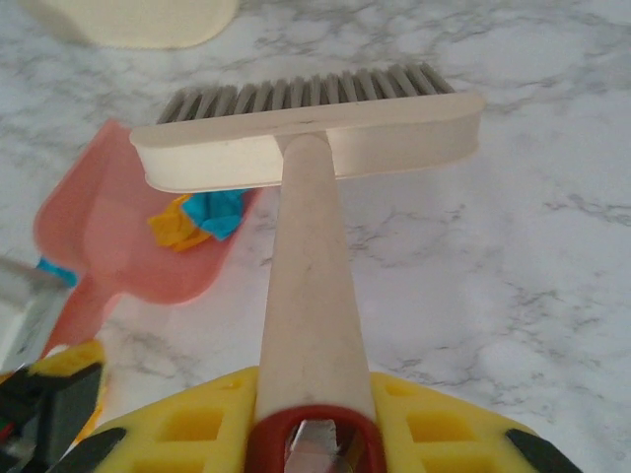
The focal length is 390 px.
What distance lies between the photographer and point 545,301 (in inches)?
11.30

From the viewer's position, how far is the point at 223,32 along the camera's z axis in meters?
0.343

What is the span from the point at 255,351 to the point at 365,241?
0.118 meters

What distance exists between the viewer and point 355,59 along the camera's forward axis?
1.090 ft

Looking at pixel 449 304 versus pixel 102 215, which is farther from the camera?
pixel 102 215

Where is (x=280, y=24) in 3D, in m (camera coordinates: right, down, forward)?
(-0.031, -0.191, 0.342)

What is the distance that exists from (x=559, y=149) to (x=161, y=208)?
325 mm

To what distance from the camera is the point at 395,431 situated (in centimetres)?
6.5

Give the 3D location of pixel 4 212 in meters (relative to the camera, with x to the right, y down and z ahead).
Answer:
(-0.261, -0.023, 0.323)

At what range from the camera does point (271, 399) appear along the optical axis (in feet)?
0.243

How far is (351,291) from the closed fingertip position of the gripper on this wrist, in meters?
0.025

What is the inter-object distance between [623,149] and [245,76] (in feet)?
1.030

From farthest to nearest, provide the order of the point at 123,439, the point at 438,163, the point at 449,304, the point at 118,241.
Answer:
the point at 118,241 → the point at 449,304 → the point at 438,163 → the point at 123,439

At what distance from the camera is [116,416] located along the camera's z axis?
288 millimetres

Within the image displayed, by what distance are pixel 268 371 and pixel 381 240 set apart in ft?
0.759

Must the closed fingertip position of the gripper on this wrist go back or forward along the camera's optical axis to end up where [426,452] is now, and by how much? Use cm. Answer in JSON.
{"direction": "back", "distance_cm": 3.4}

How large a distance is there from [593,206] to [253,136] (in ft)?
0.914

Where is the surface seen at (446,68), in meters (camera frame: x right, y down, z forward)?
(0.111, -0.145, 0.326)

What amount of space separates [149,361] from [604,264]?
35.2cm

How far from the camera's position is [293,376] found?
0.251 feet

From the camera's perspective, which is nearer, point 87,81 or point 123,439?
point 123,439

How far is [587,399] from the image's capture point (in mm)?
273

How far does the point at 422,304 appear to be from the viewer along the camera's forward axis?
29.1 centimetres

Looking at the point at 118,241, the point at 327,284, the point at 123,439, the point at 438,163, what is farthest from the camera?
the point at 118,241

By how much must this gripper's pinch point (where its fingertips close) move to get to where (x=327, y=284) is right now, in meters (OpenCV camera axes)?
(0.002, -0.025, 0.002)

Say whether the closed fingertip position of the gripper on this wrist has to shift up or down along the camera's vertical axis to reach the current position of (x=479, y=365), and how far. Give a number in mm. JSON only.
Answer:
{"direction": "down", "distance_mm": 55}

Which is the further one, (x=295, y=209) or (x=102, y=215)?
(x=102, y=215)
